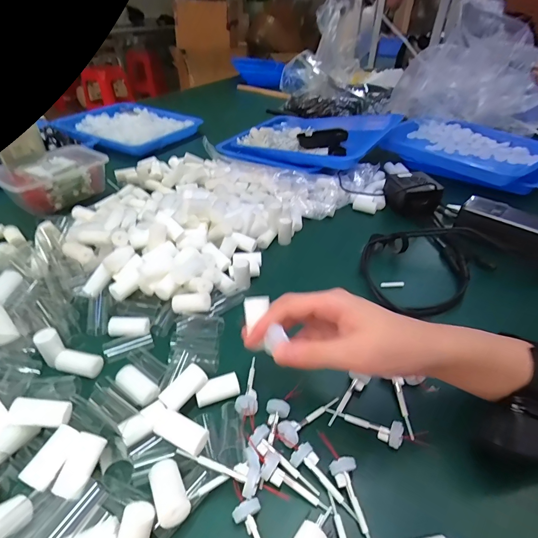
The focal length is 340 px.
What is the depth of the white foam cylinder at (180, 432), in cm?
27.4
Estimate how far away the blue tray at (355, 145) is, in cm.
77.6
